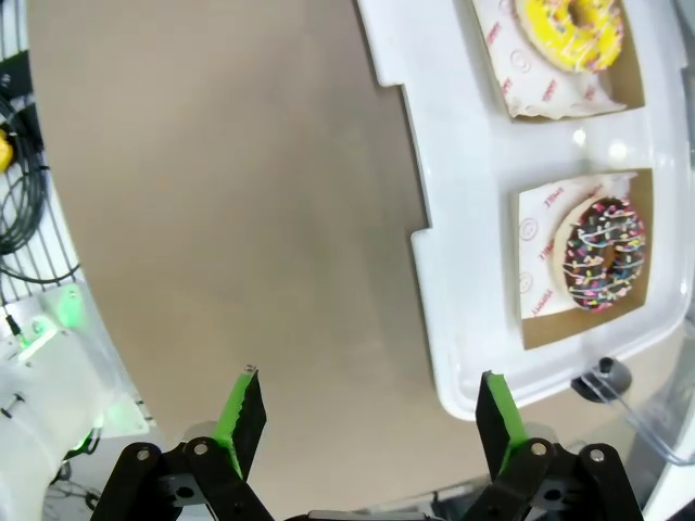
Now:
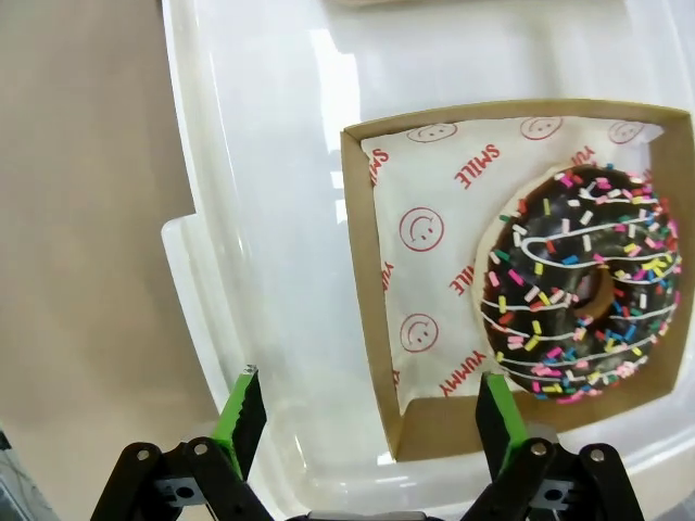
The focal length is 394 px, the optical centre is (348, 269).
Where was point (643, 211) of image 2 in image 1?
[628, 218]
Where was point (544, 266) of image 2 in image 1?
[591, 247]
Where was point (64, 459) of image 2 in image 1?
hidden
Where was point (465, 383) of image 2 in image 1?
[544, 308]
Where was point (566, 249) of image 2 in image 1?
[599, 238]
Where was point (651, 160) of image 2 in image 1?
[629, 187]
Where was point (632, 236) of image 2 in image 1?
[624, 230]
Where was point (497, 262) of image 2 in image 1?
[572, 245]
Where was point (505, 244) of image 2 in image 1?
[573, 237]
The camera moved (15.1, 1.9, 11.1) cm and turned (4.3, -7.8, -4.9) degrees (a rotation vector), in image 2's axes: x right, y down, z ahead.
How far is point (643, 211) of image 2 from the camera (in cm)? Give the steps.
In image 1: (628, 218)
Lens distortion: too large to triangulate
Estimated depth: about 11.2 cm
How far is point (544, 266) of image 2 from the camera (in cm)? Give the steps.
In image 1: (591, 247)
Lens distortion: too large to triangulate
Estimated depth: about 11.8 cm
